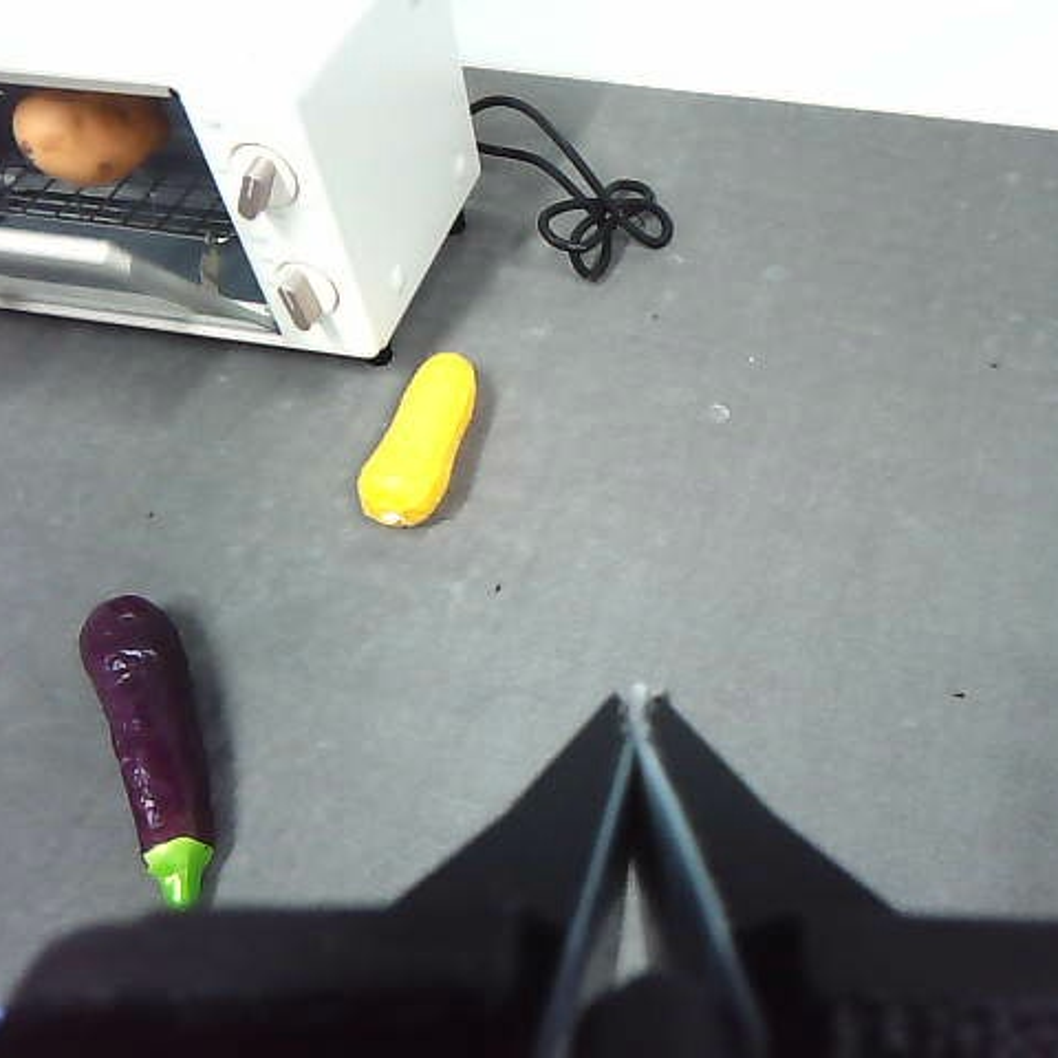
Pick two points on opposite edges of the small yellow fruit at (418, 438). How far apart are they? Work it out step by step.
Actual size ≈ 4.0 cm
Edge pixels: (391, 424), (454, 456)
Size in the image = √((454 - 391)² + (456 - 424)²) = 71 px
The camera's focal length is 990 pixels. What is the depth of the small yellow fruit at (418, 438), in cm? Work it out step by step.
Depth = focal length × actual size / size in the image = 990 × 4.0 / 71 = 55.8 cm
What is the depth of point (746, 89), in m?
0.828
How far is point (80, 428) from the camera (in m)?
0.623
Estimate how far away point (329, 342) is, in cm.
61.2
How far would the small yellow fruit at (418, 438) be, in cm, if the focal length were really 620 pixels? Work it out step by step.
Depth = focal length × actual size / size in the image = 620 × 4.0 / 71 = 34.9 cm
